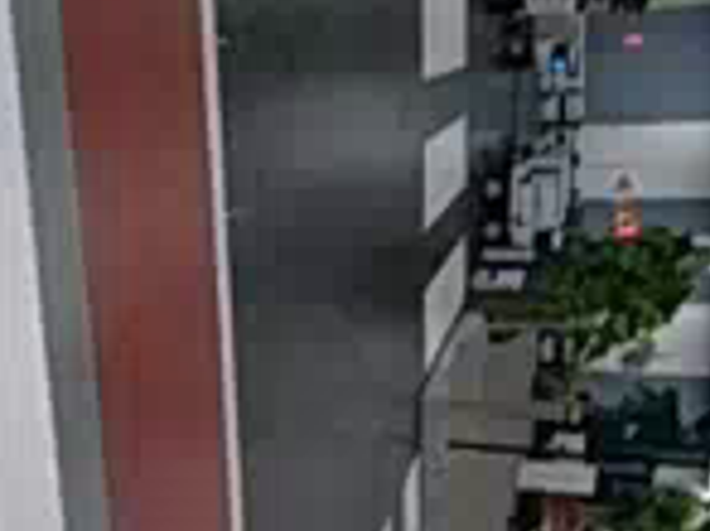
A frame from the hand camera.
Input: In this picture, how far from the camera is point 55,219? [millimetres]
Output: 2192 mm
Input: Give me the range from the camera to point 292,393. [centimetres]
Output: 406.3 cm
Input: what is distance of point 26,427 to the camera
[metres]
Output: 0.522 m
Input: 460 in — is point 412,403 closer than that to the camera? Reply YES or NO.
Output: YES
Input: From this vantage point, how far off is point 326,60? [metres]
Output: 4.464 m
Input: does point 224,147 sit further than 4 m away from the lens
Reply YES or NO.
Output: NO
